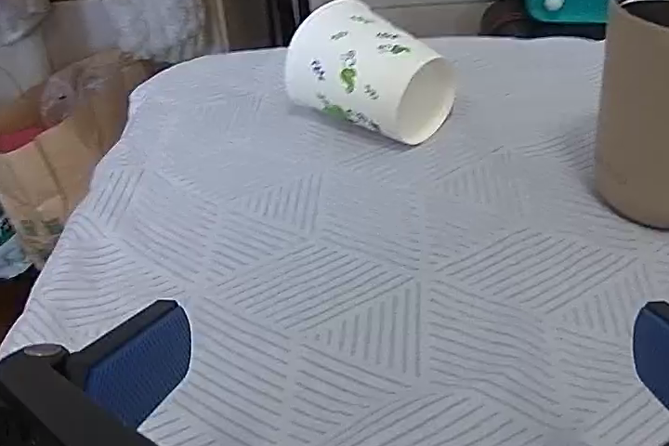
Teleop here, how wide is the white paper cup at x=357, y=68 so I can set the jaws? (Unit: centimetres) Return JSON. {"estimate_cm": 6.0}
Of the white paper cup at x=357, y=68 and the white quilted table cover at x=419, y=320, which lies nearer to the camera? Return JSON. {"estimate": "white quilted table cover"}
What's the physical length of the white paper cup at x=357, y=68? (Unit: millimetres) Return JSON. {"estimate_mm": 97}
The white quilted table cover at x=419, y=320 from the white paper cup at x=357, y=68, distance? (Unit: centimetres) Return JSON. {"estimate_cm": 15.2}
